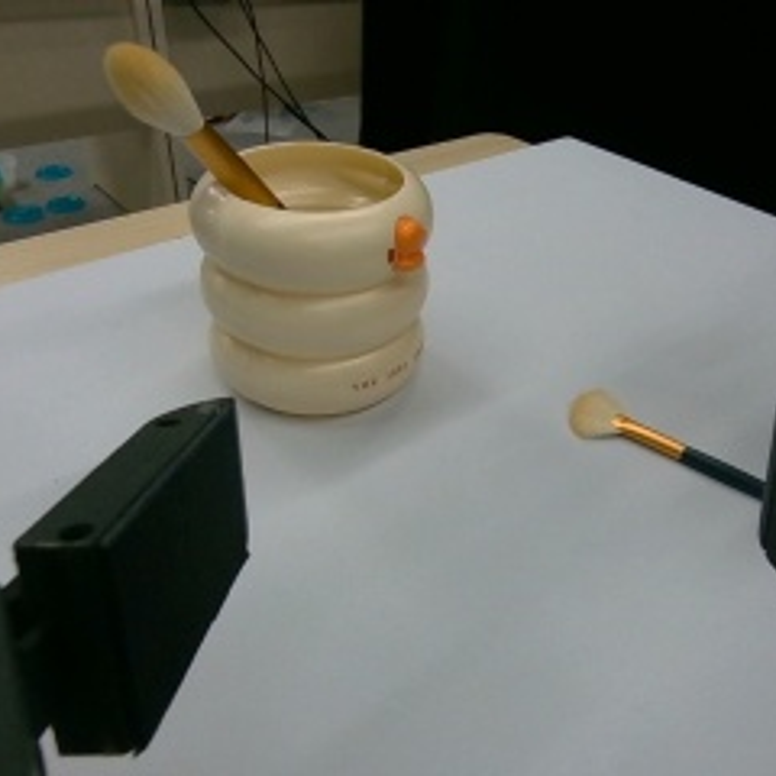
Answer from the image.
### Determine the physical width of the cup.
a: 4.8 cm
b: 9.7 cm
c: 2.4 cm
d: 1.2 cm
b

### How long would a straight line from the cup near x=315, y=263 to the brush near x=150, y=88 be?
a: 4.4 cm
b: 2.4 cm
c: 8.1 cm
c

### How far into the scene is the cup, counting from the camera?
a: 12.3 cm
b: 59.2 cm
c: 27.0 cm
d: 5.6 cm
c

